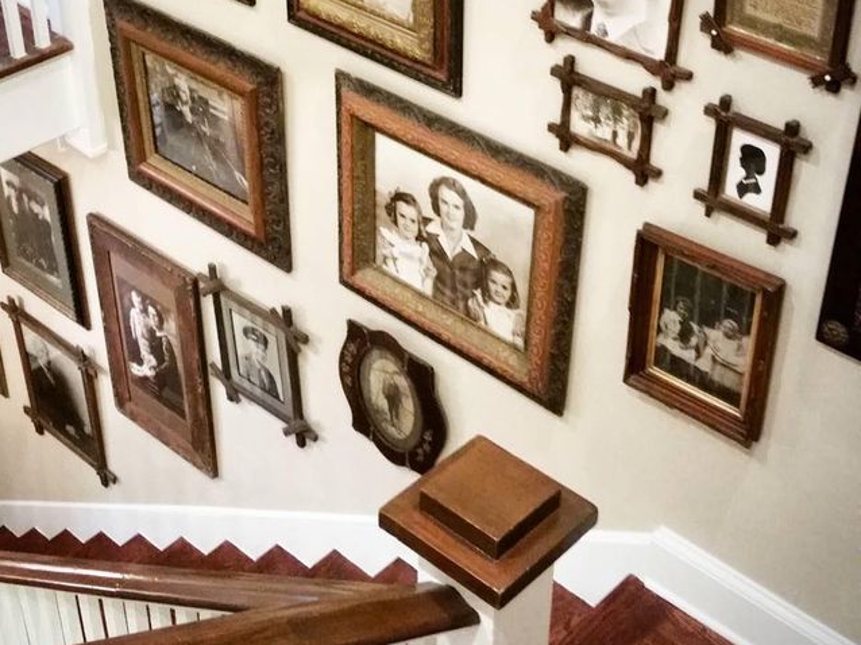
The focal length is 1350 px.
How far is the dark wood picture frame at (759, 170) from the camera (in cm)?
271.5
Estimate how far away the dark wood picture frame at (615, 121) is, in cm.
293.0
